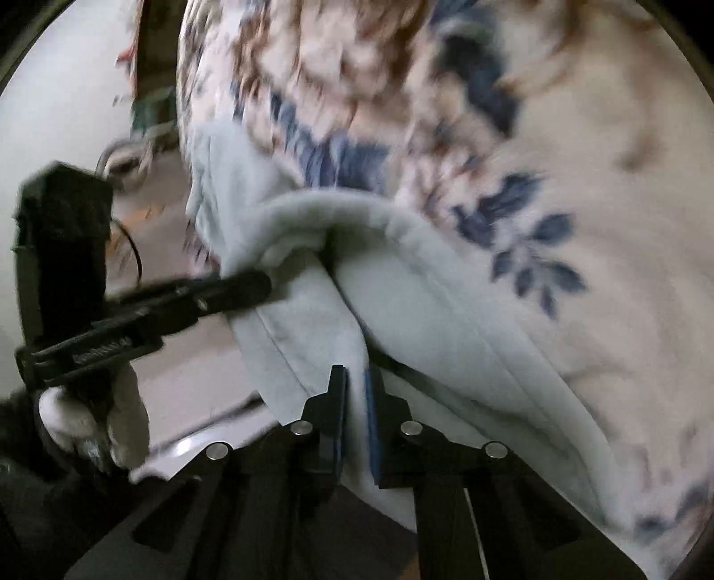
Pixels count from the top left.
The distance from the camera to the spot at pixel (363,251) comes out to 14 cm.
Going straight from the spot at pixel (533,359) to the spot at pixel (514,485) covers 5 cm.
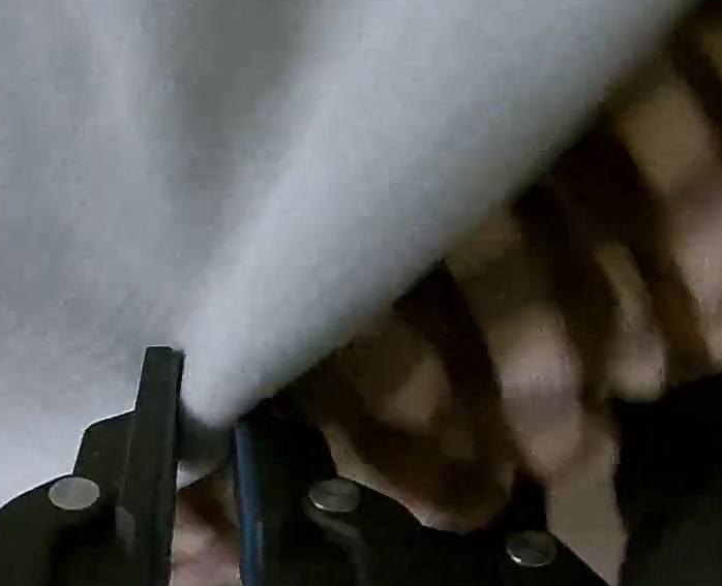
The distance from the camera to the spot at pixel (517,57) comes out to 7 cm.
Going straight from the spot at pixel (137,215) to the spot at pixel (258,220) covers 2 cm.
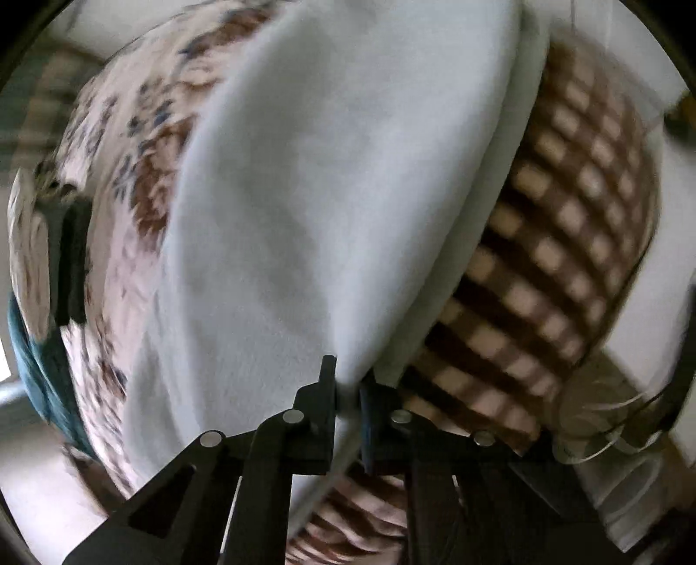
The distance from the camera to the spot at pixel (491,317) comes out to 11 cm.
Going straight from the spot at pixel (439,448) to the spot at pixel (568,365) covers 10 cm.
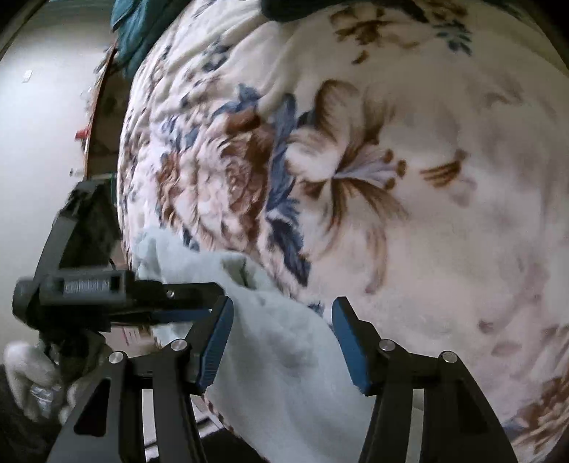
The distance from the camera to the spot at pixel (115,362) comes out to 5 cm.
Going straight from the spot at pixel (341,309) to the spot at pixel (182,409) covers 8 cm.
